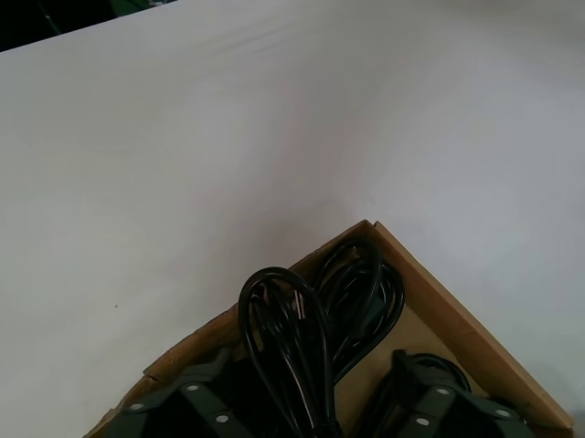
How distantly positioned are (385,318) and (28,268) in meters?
0.279

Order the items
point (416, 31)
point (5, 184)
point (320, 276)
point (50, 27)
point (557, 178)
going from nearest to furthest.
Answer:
point (320, 276) → point (5, 184) → point (557, 178) → point (416, 31) → point (50, 27)

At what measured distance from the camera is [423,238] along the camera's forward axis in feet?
1.059

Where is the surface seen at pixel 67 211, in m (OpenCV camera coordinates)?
(-0.195, -0.009, 0.305)

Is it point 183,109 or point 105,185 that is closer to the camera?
point 105,185

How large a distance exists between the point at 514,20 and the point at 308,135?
1.125 ft

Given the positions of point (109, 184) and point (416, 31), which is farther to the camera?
point (416, 31)

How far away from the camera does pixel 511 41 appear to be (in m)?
0.445

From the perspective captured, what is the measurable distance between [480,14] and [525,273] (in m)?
0.352

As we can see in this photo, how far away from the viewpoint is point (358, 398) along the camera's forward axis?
0.264 m

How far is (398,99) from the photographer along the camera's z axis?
389 mm

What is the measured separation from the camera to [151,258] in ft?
0.967

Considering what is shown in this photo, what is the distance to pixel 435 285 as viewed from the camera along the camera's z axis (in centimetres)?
24.8

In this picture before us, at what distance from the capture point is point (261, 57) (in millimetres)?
398

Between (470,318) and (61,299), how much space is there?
0.302m

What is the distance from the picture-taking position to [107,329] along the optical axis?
0.886 feet

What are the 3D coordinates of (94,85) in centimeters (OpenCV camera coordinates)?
(-20.4, -13.9, 36.2)

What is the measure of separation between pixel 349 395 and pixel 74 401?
0.644ft

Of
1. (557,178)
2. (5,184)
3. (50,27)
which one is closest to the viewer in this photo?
(5,184)

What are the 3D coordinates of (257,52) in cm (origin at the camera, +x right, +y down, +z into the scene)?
(-4.2, -19.0, 40.0)

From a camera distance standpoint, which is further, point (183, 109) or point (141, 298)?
point (183, 109)

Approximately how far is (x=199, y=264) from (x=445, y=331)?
20.1cm

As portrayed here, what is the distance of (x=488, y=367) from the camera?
0.824 feet
